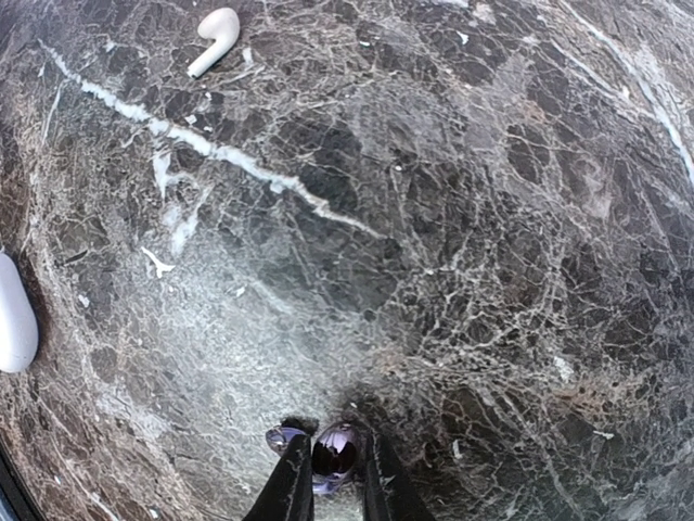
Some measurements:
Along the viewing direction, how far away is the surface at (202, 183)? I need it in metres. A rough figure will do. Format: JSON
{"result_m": 0.13}
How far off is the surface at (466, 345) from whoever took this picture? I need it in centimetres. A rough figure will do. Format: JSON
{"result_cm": 10}
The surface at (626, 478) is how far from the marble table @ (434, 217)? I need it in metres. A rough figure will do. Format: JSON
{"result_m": 0.11}
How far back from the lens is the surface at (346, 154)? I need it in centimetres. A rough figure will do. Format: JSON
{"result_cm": 11}
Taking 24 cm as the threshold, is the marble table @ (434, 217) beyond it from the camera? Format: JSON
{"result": false}
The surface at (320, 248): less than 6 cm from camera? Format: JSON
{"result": false}
